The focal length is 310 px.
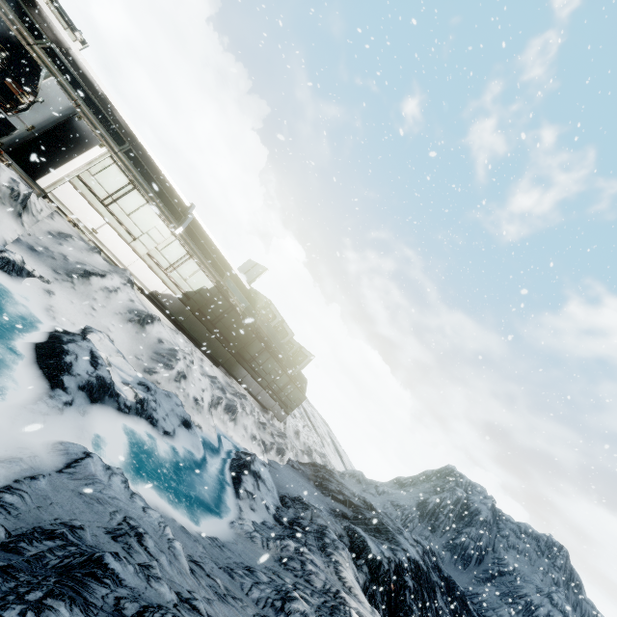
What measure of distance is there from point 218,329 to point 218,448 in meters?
7.37

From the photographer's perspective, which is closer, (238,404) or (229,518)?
(229,518)

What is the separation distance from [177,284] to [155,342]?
4.83 meters

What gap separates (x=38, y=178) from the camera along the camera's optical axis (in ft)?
36.5

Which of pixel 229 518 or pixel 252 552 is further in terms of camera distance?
pixel 229 518

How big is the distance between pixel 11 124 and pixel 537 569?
46713 mm

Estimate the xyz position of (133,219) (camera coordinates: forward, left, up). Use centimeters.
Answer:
(1298, 736, 375)

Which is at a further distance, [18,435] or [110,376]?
[110,376]

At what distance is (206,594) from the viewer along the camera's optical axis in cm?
354

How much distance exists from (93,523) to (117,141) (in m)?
18.5

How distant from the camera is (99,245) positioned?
12.7m

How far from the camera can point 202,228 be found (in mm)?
17359

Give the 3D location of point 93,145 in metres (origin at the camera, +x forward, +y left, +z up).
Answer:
(11.63, 8.09, 6.16)

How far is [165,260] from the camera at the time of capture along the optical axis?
14.2 m

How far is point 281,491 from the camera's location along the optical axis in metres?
12.8

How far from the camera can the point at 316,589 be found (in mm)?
6172

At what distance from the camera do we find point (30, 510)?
307 cm

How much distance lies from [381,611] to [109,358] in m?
10.4

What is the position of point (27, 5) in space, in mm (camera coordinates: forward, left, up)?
(11023, 10042, 10834)

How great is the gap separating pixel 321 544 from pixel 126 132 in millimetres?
17523

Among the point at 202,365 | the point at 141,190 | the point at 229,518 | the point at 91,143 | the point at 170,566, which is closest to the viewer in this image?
the point at 170,566

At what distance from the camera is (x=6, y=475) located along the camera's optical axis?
3.36 meters

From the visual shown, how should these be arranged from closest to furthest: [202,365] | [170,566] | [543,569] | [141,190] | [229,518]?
[170,566], [229,518], [141,190], [202,365], [543,569]
